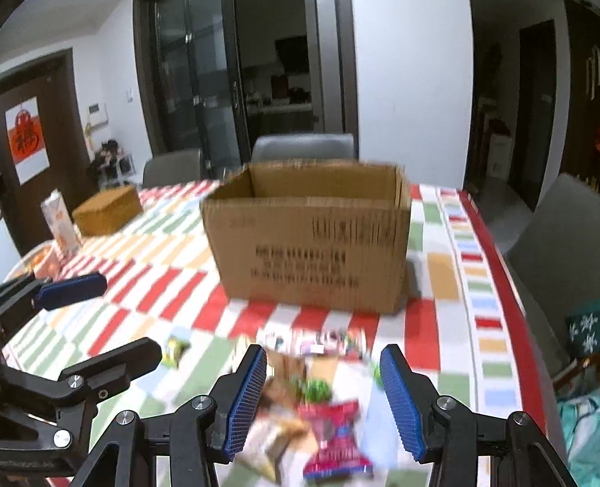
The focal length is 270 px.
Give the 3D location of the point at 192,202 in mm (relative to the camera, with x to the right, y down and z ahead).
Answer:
(-311, -126, 748)

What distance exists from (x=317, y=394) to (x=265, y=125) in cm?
372.5

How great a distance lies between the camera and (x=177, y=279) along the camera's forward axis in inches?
17.26

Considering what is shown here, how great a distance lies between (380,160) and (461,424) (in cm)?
148.2

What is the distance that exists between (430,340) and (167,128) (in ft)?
7.308

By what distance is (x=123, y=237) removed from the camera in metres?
0.638

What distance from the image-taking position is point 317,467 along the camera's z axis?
15.9cm

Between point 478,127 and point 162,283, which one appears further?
point 478,127

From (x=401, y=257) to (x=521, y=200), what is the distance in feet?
10.112

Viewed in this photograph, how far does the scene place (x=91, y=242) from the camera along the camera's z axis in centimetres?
66.4

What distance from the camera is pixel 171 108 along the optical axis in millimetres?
1732

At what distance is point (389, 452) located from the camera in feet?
0.584

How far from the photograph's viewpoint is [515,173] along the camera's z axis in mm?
2461

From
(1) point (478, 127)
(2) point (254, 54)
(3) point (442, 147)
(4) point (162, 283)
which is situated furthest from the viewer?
(2) point (254, 54)

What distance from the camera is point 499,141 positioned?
249.2cm

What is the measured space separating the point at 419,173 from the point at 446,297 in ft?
3.964

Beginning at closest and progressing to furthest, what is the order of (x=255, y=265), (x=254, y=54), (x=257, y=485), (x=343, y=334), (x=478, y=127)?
(x=257, y=485) → (x=343, y=334) → (x=255, y=265) → (x=478, y=127) → (x=254, y=54)

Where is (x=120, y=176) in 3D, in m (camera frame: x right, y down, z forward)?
(-1.485, -0.593, 1.865)

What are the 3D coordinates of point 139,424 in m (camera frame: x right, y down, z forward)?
(-0.053, 0.055, 0.062)

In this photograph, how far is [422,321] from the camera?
0.987ft

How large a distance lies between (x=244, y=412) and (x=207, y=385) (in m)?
0.220

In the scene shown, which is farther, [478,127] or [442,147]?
[478,127]

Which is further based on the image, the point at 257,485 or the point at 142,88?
the point at 142,88
